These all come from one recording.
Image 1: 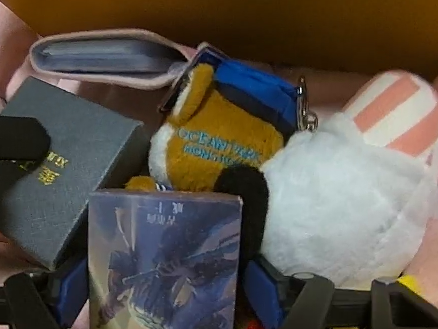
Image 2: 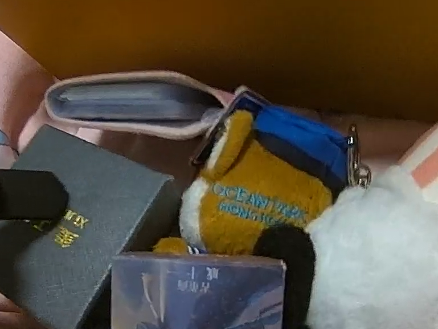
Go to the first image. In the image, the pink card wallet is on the left.
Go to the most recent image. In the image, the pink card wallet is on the left.
